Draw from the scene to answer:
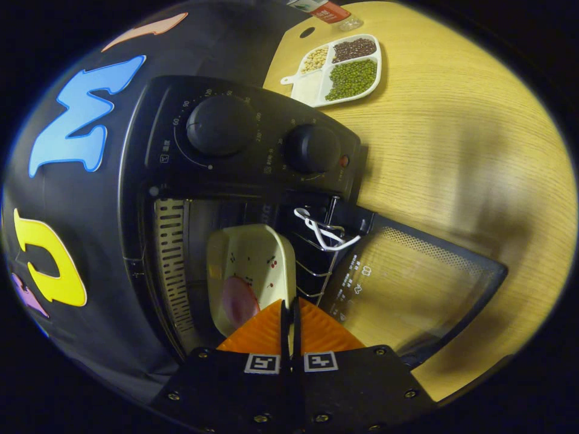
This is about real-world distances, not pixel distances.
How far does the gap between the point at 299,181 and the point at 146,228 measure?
103mm

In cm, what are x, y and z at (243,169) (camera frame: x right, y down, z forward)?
(-2.6, -3.1, 10.5)

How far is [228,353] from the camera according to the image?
2.39 inches

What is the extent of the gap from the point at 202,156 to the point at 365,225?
120mm

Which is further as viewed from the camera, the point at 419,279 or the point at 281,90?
the point at 281,90

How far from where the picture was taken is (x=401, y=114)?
0.436 ft

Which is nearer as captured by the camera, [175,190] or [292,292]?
[175,190]

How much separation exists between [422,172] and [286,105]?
0.388 ft

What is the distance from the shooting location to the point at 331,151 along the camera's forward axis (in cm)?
12.2

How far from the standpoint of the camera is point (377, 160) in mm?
161

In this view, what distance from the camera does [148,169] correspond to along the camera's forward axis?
76mm

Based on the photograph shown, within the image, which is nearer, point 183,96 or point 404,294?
point 183,96

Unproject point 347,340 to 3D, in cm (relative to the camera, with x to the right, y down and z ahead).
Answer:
(3.0, 7.2, 7.8)

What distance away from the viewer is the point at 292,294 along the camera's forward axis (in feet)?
0.423

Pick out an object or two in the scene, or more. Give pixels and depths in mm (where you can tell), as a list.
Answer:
- cream dish (256,258)
- black electric oven (238,139): 89 mm
- wire rack (322,252)
- bottle (322,8)

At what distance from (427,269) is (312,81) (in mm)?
284

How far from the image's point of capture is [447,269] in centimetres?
10.7

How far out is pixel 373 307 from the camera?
0.160m
